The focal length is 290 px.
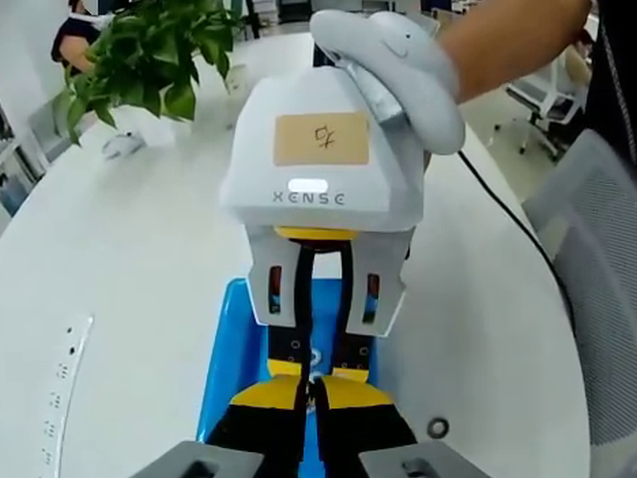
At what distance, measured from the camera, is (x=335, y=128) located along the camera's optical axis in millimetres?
75

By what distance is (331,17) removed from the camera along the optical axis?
0.069 meters

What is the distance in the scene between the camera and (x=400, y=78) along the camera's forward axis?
6.9cm

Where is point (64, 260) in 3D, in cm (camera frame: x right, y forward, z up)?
(-42.0, 33.7, -3.3)

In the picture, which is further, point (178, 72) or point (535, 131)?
point (535, 131)

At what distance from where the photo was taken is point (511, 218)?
327 mm

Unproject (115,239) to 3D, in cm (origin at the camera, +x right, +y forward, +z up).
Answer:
(-30.9, 35.8, 0.2)

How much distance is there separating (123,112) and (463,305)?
0.663 metres

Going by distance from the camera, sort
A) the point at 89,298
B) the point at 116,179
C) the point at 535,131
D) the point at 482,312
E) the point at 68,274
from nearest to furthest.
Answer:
the point at 482,312, the point at 89,298, the point at 68,274, the point at 116,179, the point at 535,131

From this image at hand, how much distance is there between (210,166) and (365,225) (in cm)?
43.0

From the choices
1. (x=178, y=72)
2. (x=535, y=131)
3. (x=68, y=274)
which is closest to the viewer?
(x=68, y=274)

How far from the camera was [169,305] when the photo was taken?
282 mm

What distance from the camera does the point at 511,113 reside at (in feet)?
6.812

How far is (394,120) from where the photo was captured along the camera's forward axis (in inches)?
3.16

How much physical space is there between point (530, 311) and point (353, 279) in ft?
0.776

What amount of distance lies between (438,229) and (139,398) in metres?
0.381

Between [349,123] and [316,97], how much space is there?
0.013m

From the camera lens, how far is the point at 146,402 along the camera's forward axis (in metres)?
0.209

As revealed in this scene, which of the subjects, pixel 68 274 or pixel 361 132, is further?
pixel 68 274

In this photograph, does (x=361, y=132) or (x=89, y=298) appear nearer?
(x=361, y=132)

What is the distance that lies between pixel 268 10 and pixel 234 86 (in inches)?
239.47

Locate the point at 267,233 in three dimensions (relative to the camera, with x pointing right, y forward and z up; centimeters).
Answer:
(-2.6, 14.7, 0.3)

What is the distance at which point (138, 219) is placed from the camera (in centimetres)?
37.9
